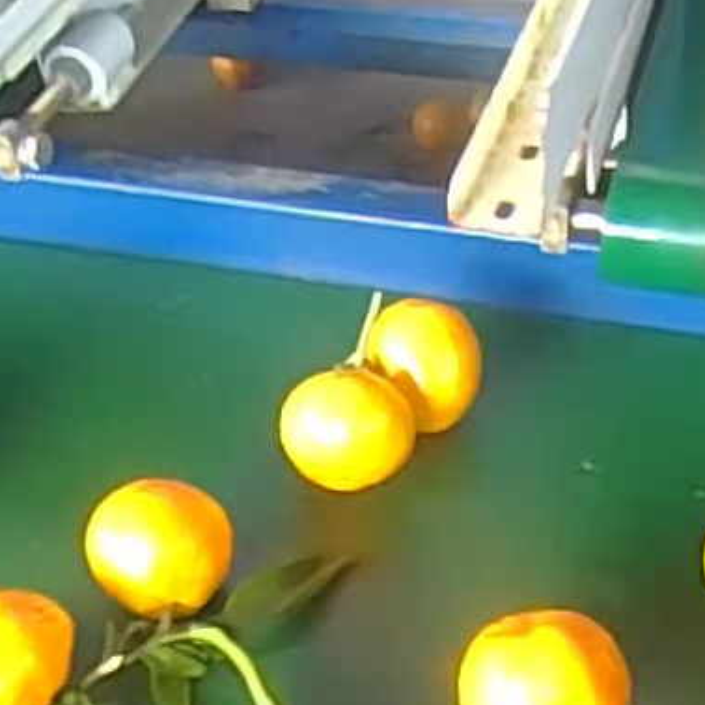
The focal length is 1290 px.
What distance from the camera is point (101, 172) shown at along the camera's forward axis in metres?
0.747

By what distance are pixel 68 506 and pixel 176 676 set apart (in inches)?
4.39

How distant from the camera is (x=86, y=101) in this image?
67.4cm

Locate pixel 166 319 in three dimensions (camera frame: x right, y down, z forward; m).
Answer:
(-0.105, -0.018, 0.730)

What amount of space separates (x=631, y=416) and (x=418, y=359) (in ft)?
0.381

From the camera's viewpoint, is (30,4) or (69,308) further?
(69,308)

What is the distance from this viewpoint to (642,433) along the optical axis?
25.40 inches

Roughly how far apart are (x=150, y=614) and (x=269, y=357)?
189mm

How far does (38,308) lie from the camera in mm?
754

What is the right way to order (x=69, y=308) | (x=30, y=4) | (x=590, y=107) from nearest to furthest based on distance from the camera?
(x=590, y=107) < (x=30, y=4) < (x=69, y=308)

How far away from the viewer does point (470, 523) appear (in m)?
0.617

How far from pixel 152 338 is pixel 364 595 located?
21.1 cm

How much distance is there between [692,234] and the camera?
53.0 centimetres

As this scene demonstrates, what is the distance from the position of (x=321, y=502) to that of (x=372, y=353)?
0.076 metres

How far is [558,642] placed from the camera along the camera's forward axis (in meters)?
0.482

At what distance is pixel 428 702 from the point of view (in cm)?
54.5

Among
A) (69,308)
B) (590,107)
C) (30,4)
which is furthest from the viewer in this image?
(69,308)

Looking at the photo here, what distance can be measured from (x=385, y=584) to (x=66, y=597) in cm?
14.7

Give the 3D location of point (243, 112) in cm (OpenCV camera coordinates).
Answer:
(-13.5, -29.5, 161.7)

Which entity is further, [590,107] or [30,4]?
[30,4]

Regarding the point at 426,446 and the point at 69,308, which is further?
the point at 69,308

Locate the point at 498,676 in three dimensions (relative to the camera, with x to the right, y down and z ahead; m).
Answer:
(0.056, 0.124, 0.486)

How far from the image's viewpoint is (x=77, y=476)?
0.629 meters
